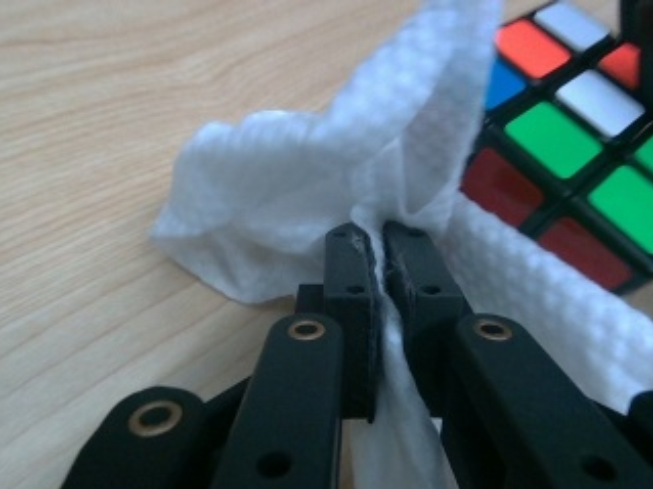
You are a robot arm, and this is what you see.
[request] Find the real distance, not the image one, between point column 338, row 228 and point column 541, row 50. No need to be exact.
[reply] 0.06 m
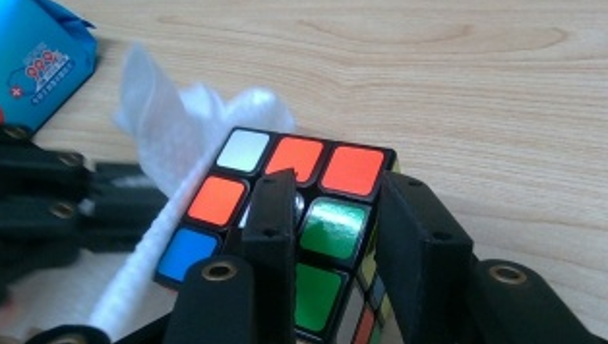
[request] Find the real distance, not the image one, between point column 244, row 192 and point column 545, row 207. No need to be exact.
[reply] 0.11 m
